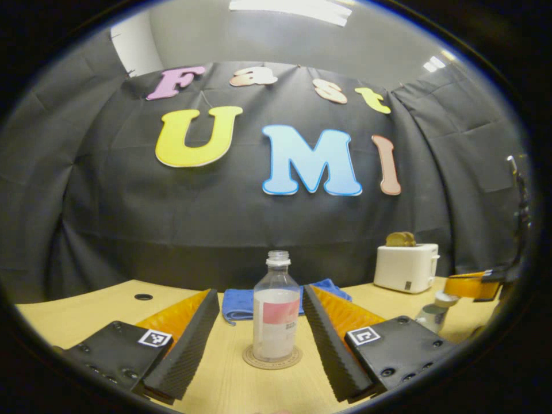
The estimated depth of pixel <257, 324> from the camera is 196 mm.
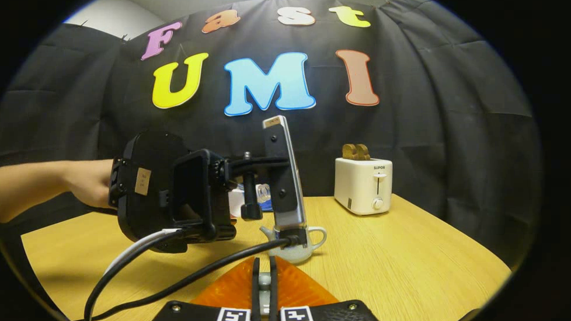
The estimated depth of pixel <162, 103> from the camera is 683 mm.
